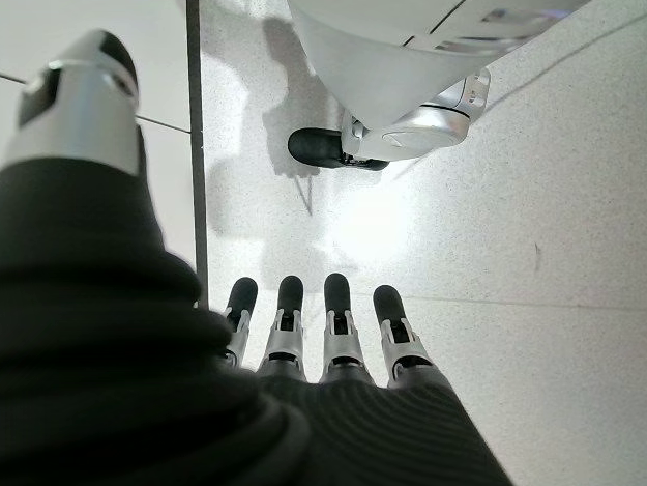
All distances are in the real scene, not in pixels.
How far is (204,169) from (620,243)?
74.4cm

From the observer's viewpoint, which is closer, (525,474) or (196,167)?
(196,167)

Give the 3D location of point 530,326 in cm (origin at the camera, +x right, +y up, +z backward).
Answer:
(37.5, -15.0, -65.1)

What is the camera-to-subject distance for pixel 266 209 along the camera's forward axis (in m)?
0.60

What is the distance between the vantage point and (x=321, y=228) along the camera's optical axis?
611 mm

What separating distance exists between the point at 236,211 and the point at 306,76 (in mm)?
273

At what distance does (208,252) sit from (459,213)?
18.36 inches

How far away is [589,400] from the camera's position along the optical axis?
68.0 centimetres

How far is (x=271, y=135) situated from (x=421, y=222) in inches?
12.43

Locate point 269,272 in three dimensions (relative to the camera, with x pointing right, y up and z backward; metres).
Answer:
(-0.104, -0.054, -0.624)

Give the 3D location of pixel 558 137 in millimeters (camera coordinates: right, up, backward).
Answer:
(391, 180, -580)

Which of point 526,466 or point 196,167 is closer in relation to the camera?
point 196,167

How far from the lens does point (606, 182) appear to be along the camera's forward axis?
59.7cm

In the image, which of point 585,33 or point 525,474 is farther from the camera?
point 525,474

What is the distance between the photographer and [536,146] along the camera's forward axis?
0.58 meters

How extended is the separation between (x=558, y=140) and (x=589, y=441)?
1.871 feet

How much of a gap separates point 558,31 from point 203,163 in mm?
628

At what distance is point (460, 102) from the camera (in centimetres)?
27.0

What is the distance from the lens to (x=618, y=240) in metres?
0.62

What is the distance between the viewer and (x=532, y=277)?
0.63 metres

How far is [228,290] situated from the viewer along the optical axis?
628mm
